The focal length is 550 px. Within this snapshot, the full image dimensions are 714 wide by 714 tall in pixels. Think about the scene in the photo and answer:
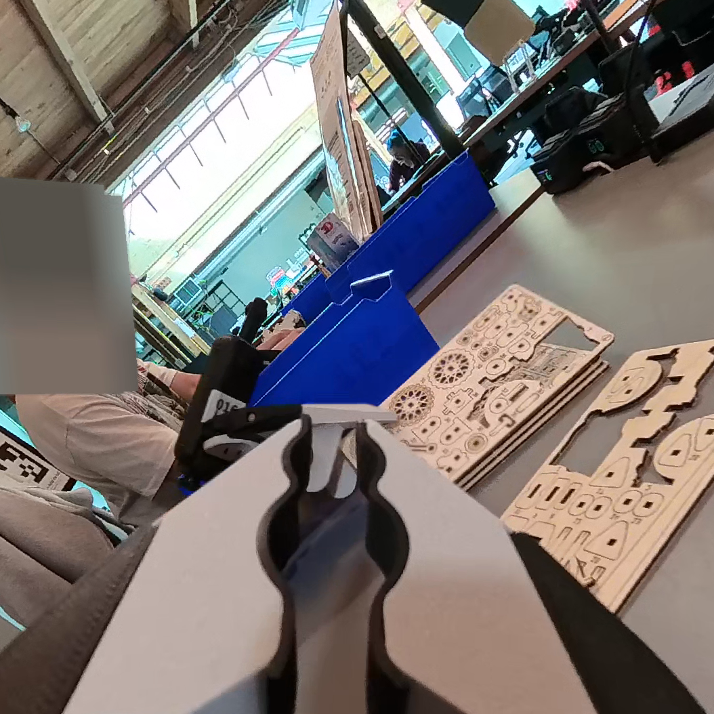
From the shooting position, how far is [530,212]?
0.817 metres

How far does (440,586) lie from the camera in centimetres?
7.7

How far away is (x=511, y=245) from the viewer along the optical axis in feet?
2.418

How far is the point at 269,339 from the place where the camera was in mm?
1192

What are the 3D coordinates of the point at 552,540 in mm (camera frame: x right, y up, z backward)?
(88, -83, -235)

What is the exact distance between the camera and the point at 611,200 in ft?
1.933

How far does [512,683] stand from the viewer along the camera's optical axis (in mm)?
62

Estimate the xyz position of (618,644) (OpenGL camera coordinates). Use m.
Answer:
(0.036, -0.039, -0.069)

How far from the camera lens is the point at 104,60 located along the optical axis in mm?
5488

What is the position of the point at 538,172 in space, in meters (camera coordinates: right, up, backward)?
(0.233, 0.223, -0.777)

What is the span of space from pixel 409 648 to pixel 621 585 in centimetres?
16.0

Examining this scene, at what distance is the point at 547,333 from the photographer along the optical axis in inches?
13.90

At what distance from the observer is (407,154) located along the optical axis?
551.8 centimetres
